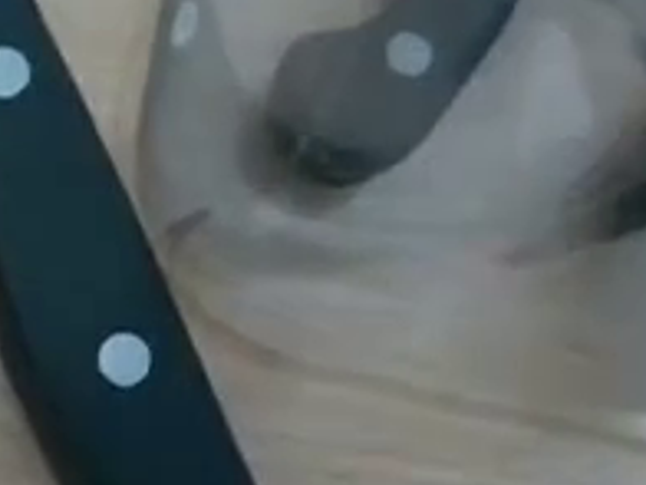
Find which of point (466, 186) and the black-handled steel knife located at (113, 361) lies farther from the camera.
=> Point (466, 186).
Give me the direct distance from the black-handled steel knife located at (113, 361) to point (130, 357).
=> 0.2 centimetres.
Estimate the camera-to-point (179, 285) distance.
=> 14.1 centimetres.
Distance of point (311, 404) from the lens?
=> 14.2 centimetres.
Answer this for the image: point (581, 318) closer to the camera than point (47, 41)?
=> No.
